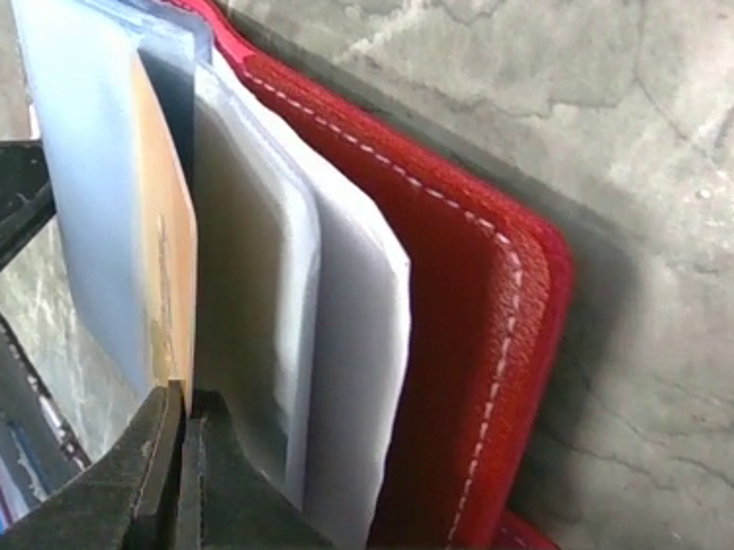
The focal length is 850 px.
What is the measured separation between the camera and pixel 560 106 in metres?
0.089

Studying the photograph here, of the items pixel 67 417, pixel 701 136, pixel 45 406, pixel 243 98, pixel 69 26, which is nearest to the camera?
pixel 701 136

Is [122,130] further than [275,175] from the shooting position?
Yes

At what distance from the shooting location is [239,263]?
0.425 ft

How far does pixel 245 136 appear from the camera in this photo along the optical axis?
120 millimetres

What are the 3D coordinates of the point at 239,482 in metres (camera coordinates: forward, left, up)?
(0.097, 0.015, -0.024)

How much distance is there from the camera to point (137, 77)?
0.438 feet

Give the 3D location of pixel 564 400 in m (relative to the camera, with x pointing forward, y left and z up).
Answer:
(0.098, -0.021, -0.014)

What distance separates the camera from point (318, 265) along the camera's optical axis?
113 millimetres

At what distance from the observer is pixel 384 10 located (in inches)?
4.18

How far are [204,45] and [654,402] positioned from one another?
0.083m

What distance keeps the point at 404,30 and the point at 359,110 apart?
1.2cm

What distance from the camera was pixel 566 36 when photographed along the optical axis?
0.281 feet

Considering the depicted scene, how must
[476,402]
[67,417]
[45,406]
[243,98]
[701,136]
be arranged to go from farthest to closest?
[45,406] > [67,417] > [243,98] > [476,402] > [701,136]

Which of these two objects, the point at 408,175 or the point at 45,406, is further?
the point at 45,406

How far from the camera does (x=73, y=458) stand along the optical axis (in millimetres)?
325

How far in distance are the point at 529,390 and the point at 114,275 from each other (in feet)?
0.371

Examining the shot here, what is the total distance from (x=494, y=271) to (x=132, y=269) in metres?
0.099

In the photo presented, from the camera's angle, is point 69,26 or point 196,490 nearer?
point 196,490

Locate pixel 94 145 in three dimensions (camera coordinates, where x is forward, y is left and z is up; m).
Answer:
(0.162, 0.054, 0.026)

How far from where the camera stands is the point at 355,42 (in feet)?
0.367

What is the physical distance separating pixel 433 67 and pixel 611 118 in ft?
0.082

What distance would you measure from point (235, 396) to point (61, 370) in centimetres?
19.2
